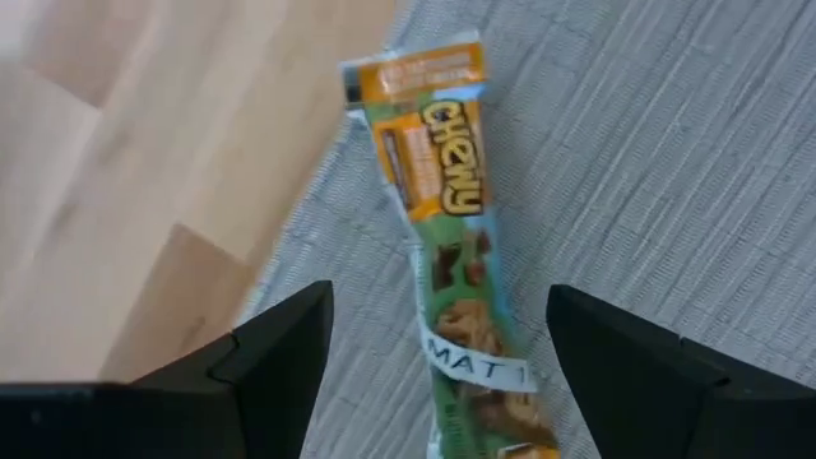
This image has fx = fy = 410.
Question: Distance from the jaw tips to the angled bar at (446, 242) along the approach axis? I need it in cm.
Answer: 1.7 centimetres

